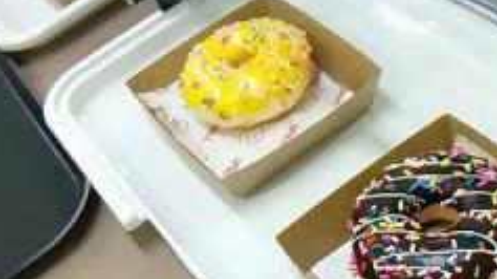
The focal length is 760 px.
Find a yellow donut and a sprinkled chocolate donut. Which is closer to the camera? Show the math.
Yellow donut: at (250, 70), depth ≈ 50.5 cm
Sprinkled chocolate donut: at (412, 259), depth ≈ 37.2 cm
Depths: 37.2 < 50.5
Closer: sprinkled chocolate donut
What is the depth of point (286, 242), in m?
0.417
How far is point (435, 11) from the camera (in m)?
0.548
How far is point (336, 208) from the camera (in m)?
0.422
